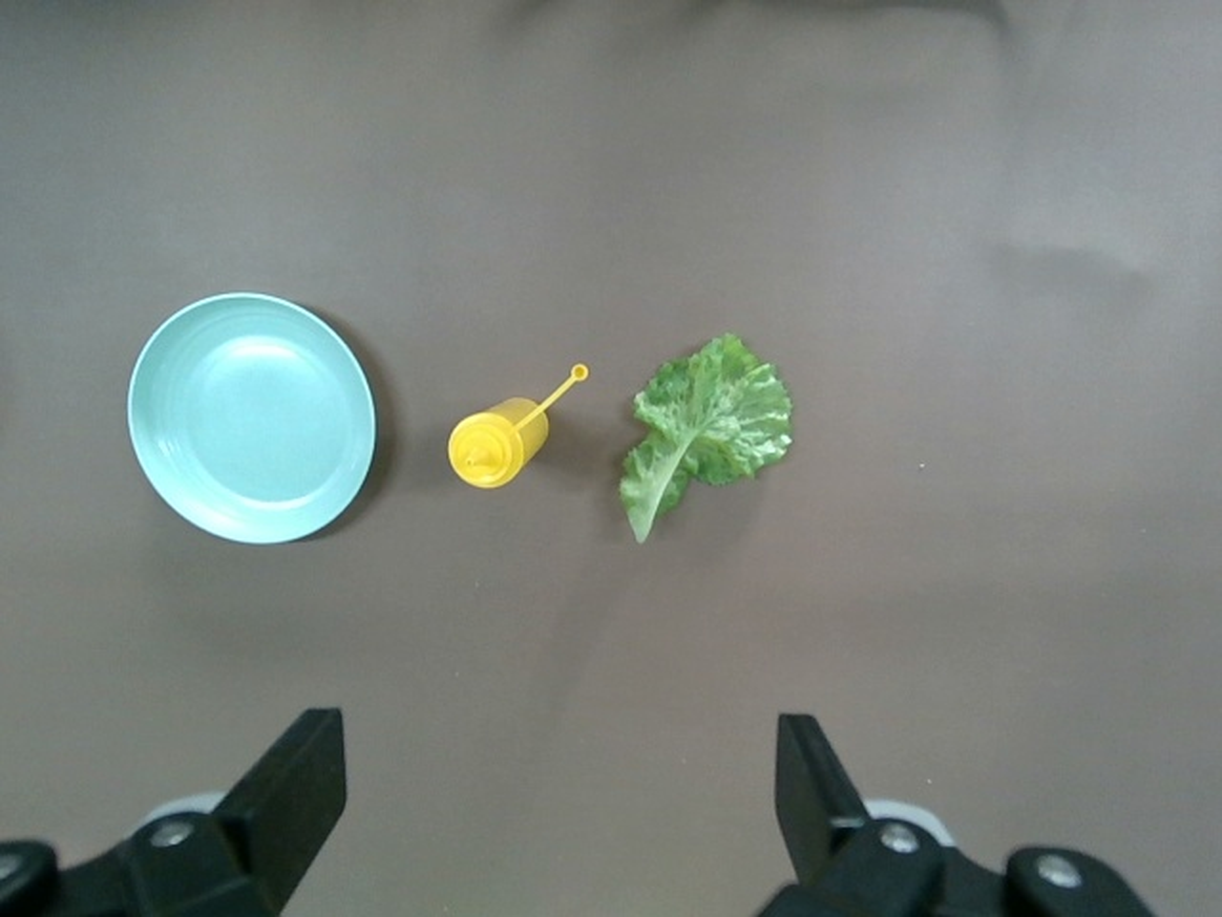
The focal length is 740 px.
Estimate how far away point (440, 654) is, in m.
0.64
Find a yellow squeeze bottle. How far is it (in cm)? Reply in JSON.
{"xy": [493, 440], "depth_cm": 45.1}
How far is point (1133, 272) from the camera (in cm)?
57.4
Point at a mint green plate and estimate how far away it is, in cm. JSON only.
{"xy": [252, 425], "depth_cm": 60.2}
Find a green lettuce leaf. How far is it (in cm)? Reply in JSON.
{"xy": [715, 405], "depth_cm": 58.3}
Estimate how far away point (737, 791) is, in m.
0.65
